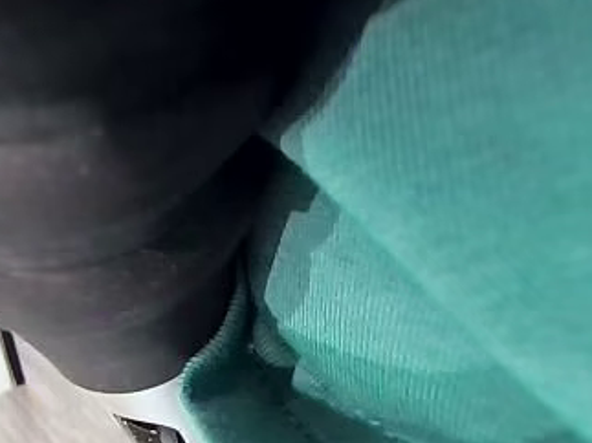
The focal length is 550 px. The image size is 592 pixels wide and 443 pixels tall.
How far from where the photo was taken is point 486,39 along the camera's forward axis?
0.066 m

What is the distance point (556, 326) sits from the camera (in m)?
0.070

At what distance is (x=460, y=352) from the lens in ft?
0.252

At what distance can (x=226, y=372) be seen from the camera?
0.085 meters

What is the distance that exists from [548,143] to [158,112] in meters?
0.045

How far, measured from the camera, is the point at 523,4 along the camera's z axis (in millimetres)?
63

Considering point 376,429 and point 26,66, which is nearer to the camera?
point 26,66

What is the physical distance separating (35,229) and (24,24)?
0.024 m

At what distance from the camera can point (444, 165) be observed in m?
0.071

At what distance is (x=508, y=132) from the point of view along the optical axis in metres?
0.067

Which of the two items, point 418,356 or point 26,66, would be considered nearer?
point 26,66

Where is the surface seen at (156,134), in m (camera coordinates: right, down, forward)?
(-0.015, -0.010, 0.062)

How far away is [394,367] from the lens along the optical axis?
0.074 meters

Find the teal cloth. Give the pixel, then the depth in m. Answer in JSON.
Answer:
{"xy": [585, 242], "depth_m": 0.066}

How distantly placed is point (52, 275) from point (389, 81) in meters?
0.050

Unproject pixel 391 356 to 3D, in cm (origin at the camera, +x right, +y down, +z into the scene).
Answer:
(1.3, 1.8, 7.5)
